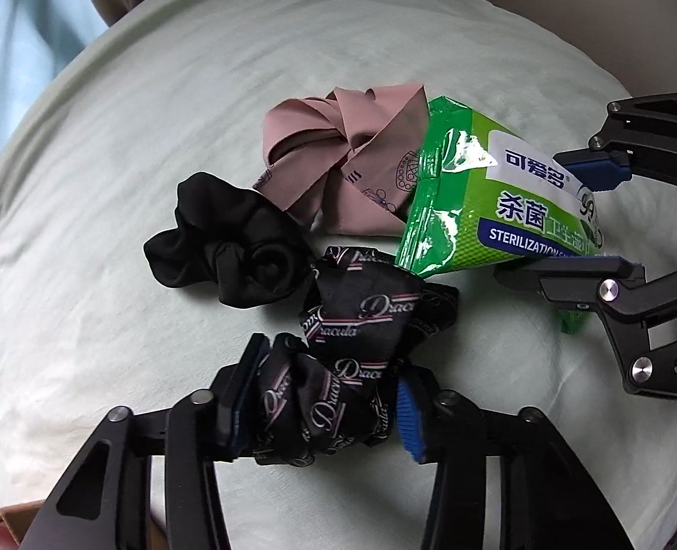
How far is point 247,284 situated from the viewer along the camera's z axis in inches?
3.97

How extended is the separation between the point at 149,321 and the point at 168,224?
5.3cm

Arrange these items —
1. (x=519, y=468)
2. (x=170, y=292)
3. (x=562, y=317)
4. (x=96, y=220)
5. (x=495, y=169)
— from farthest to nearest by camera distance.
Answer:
(x=96, y=220) → (x=170, y=292) → (x=562, y=317) → (x=495, y=169) → (x=519, y=468)

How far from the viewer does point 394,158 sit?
0.101 meters

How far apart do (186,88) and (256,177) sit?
0.438ft

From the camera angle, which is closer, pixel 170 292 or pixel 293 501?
pixel 293 501

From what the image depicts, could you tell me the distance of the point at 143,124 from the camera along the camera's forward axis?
0.560 ft

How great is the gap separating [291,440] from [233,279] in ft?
0.192

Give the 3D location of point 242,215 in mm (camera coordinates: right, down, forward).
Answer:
(-35, -22, 101)

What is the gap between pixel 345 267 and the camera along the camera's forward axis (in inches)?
3.44

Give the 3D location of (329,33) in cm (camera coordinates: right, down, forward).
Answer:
(-0.5, -19.8, 18.0)

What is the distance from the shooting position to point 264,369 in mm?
83

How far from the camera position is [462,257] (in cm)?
8.4

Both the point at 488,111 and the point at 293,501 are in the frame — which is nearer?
the point at 293,501

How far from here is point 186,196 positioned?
9.9cm

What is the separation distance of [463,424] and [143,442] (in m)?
0.084

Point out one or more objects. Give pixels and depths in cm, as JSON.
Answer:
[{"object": "pale green pillow", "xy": [86, 261], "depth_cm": 13.8}, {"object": "crumpled pink cloth", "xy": [350, 166], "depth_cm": 10.2}, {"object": "black printed cloth", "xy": [350, 357], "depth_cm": 8.0}, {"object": "plain black scrunchie", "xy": [230, 257], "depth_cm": 10.0}]

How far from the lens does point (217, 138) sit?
0.500 feet
